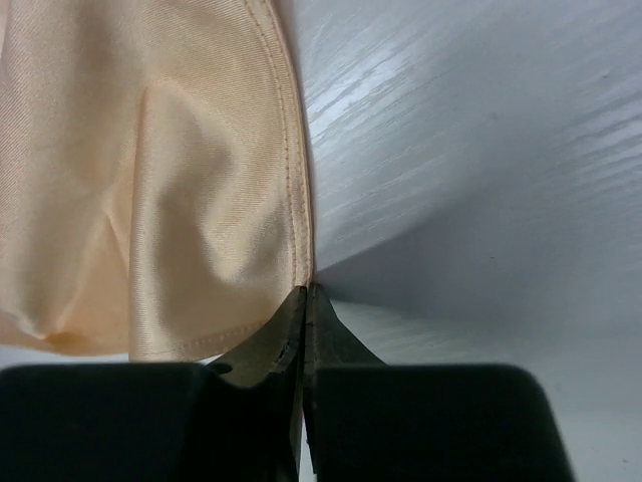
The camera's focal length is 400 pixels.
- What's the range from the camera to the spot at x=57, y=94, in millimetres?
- 147 millimetres.
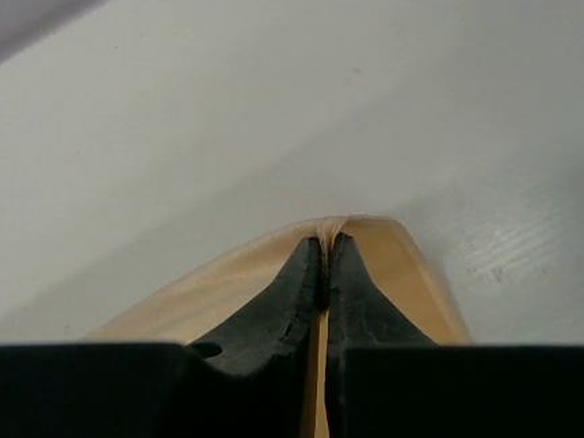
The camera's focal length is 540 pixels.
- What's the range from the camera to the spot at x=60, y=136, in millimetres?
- 375 millimetres.
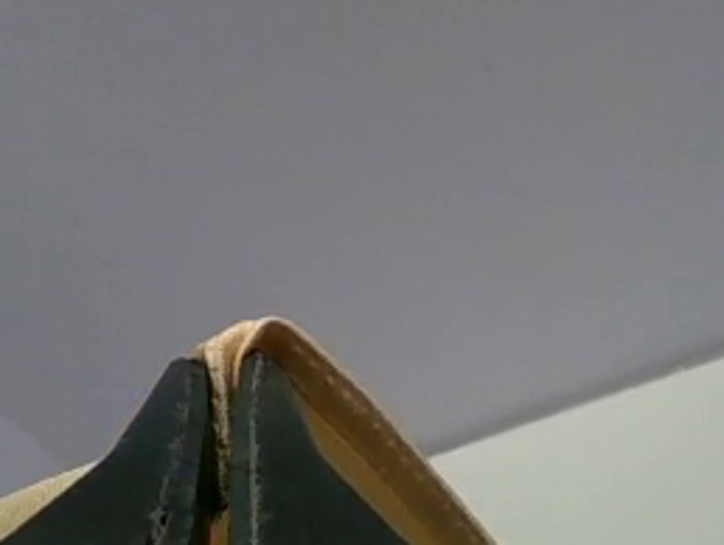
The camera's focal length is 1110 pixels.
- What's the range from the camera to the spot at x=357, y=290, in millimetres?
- 962 millimetres.
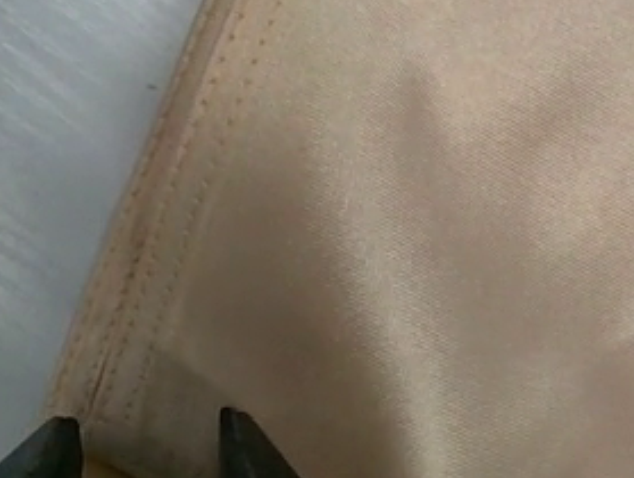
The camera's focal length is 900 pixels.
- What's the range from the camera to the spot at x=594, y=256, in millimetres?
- 159 millimetres.
